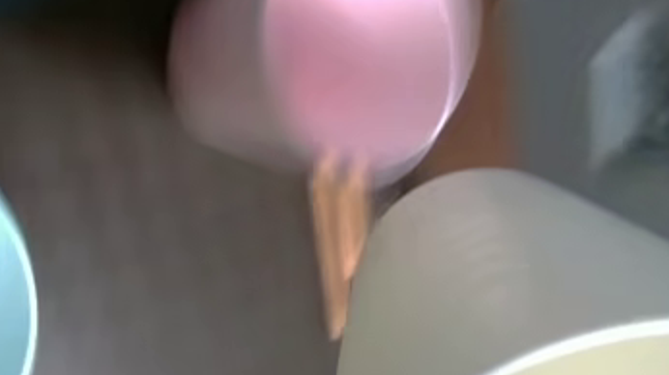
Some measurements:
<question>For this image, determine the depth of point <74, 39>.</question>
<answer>Roughly 21.4 centimeters.</answer>
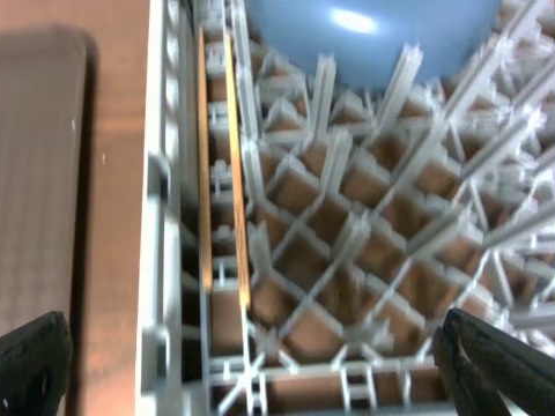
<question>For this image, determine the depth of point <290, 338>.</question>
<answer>Roughly 26.1 centimeters.</answer>
